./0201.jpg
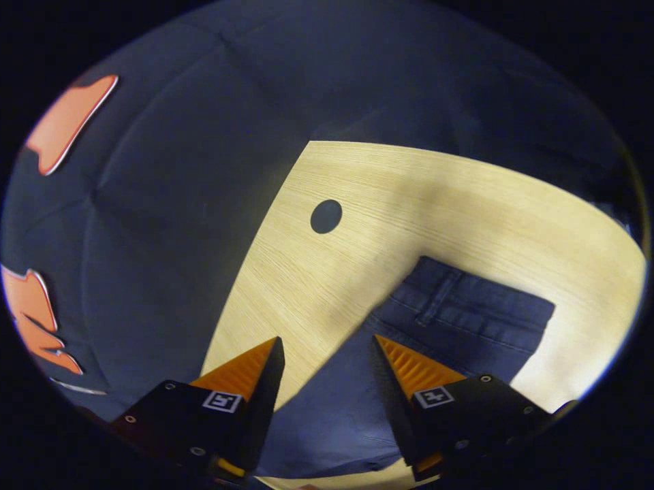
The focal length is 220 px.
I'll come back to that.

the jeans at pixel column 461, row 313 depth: 0.17 metres
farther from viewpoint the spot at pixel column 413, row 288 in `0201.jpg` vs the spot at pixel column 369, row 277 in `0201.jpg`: The spot at pixel column 369, row 277 in `0201.jpg`
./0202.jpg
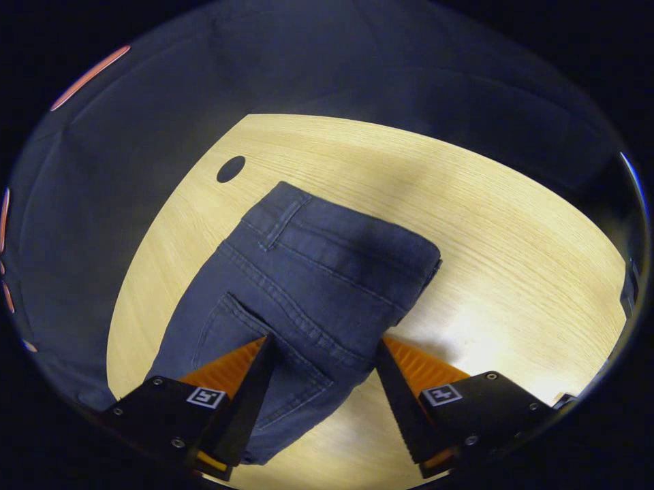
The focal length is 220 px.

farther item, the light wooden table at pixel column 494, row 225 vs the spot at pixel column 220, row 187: The spot at pixel column 220, row 187
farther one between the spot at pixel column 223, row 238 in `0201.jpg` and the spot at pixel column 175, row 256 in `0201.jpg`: The spot at pixel column 223, row 238 in `0201.jpg`
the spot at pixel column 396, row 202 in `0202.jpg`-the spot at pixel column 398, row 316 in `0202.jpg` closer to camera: The spot at pixel column 398, row 316 in `0202.jpg`
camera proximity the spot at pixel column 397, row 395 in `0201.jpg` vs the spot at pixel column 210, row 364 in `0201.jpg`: The spot at pixel column 397, row 395 in `0201.jpg`
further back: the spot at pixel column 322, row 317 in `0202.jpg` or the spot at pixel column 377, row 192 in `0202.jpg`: The spot at pixel column 377, row 192 in `0202.jpg`
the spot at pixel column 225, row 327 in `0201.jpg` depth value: 0.41 metres
